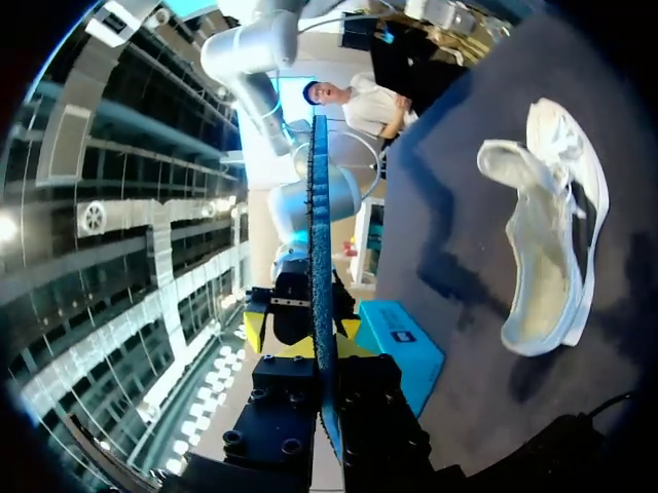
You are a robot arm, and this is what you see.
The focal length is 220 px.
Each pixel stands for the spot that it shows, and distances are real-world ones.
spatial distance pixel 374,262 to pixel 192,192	17 feet
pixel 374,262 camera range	7 feet
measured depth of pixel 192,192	16 feet
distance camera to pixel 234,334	20 feet
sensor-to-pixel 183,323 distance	15 feet
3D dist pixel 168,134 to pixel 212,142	6 feet
